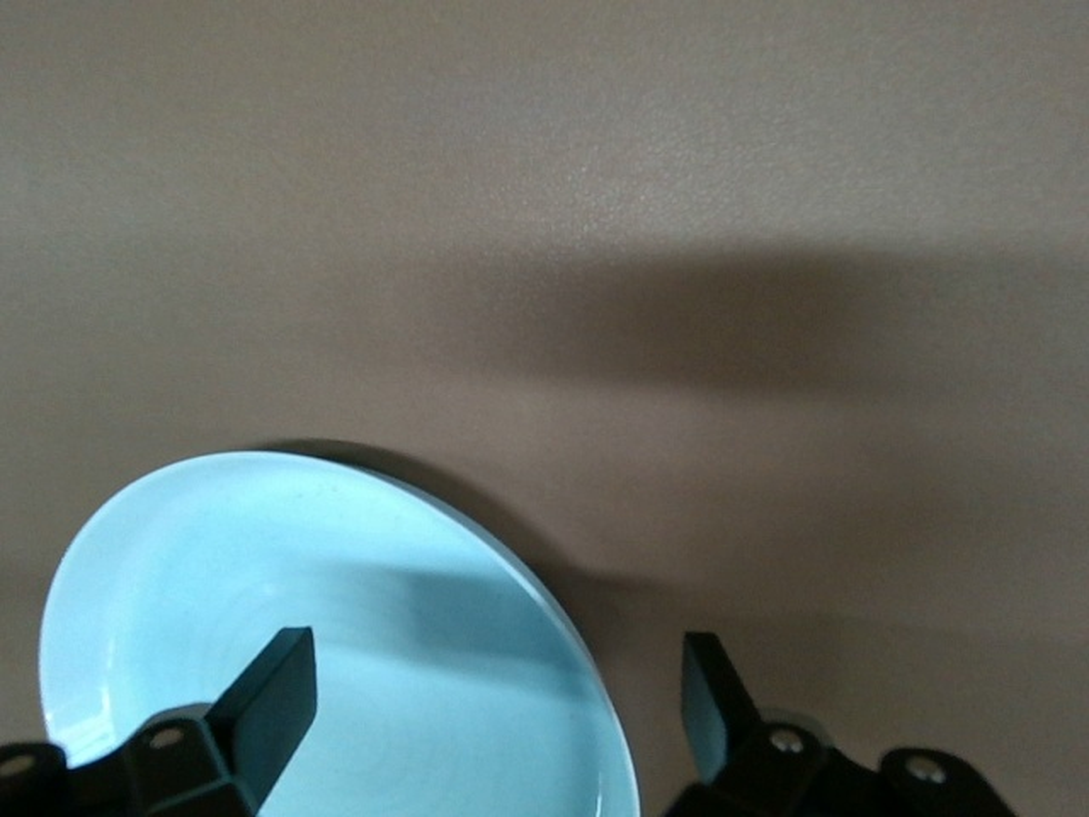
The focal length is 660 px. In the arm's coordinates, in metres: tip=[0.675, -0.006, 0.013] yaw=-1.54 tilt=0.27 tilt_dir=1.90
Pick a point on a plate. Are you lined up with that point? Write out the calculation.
Plate: at (325, 632)
Going straight down, the gripper lands at: (517, 629)
Gap right in the picture ≈ -0.059 m
Gap up in the picture ≈ -0.010 m
Picture right, in the arm's axes = (cos(yaw), sin(yaw)) = (cos(-1.54), sin(-1.54)) = (0.031, -1.000)
Picture up, in the arm's axes = (-sin(yaw), cos(yaw)) = (1.000, 0.031)
Move = gap right × picture right + gap up × picture up = -0.059 × (0.031, -1.000) + (-0.010) × (1.000, 0.031) = (-0.012, 0.059) m
Target = tip + move = (0.675, -0.006) + (-0.012, 0.059) = (0.663, 0.053) m
Distance to move = √((-0.012)² + 0.059²) = 0.060 m
Lined up (within 0.02 m)? 0.060 ≥ 0.02, so no
